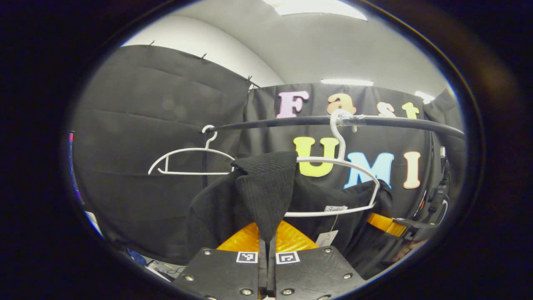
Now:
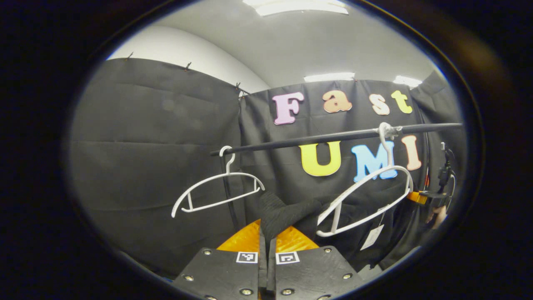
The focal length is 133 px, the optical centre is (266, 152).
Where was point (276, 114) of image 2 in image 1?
[279, 109]
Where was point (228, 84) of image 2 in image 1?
[240, 77]
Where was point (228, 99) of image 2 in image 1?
[237, 90]
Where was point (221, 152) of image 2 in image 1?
[204, 129]
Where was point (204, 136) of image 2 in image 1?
[207, 120]
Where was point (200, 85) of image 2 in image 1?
[213, 74]
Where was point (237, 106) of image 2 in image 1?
[245, 97]
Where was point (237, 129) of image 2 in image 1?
[240, 119]
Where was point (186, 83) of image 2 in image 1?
[200, 71]
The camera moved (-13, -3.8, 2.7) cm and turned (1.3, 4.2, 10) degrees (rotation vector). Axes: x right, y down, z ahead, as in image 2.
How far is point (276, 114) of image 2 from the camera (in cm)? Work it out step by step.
Same point in image 1: (279, 109)
Lens distortion: too large to triangulate
Depth by eye ≈ 114.2 cm
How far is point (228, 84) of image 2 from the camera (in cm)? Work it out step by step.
Same point in image 1: (240, 77)
Lens distortion: too large to triangulate
Depth by eye ≈ 123.6 cm
